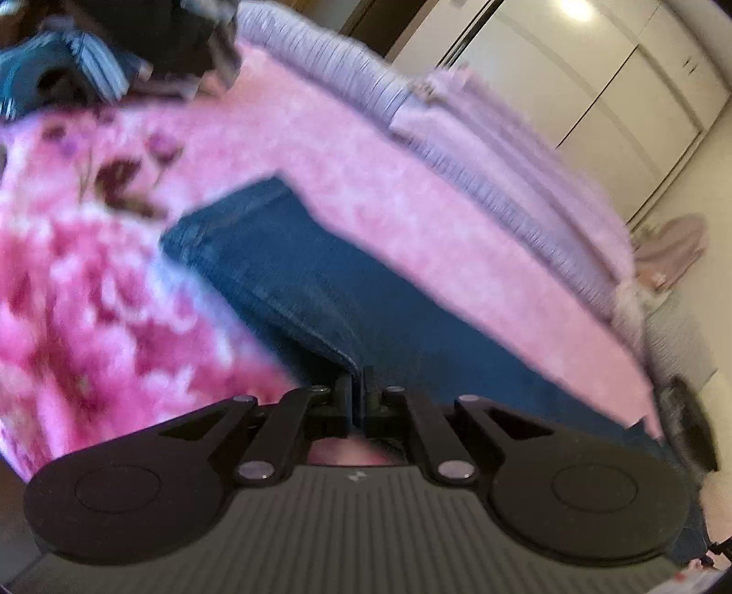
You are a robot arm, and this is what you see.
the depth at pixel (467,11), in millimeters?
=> 1545 mm.
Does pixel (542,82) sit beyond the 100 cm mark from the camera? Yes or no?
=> Yes.
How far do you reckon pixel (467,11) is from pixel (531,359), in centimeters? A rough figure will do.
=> 224 cm.
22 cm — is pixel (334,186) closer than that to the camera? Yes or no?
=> No.
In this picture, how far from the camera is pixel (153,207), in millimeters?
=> 175 mm.
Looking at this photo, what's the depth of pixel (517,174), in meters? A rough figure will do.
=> 0.70 m.
